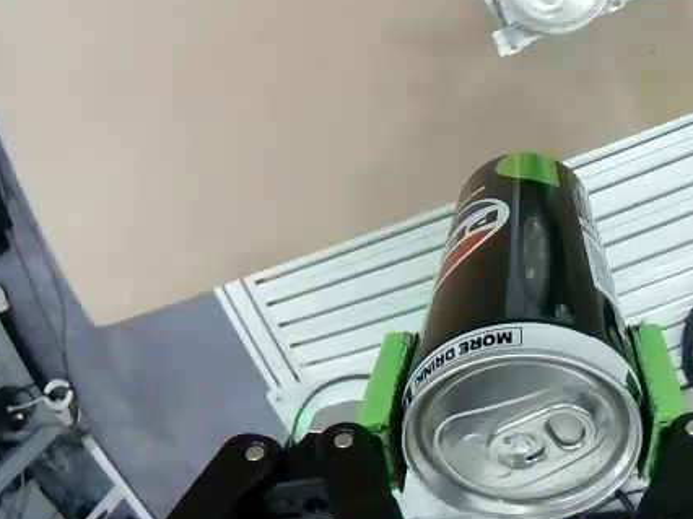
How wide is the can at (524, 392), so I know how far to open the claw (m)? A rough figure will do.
0.05 m
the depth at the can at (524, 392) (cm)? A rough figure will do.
11 cm
